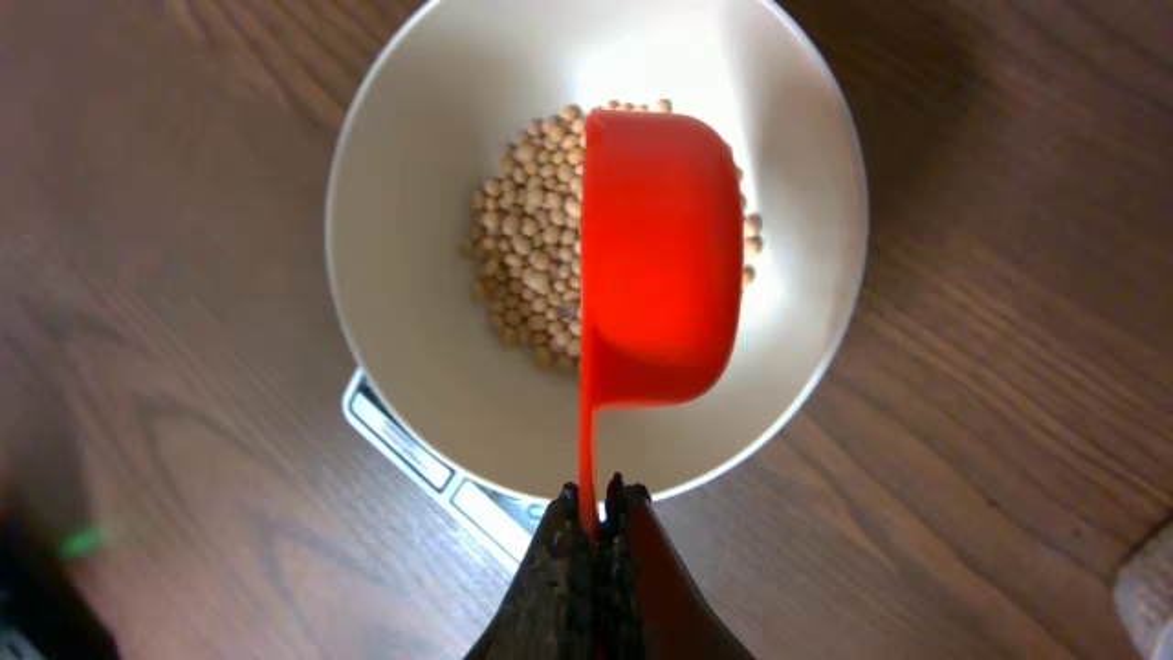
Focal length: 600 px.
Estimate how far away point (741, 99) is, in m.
0.20
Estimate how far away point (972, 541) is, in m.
0.24
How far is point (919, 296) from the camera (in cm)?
24.1
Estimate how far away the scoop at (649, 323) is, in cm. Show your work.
Real span ≈ 2.5 cm
Edges: (582, 323), (736, 325)
Span in the image = √((736 − 582)² + (325 − 323)²) = 154 px
Depth = focal length × real span / span in the image = 600 × 2.5 / 154 = 9.7 cm
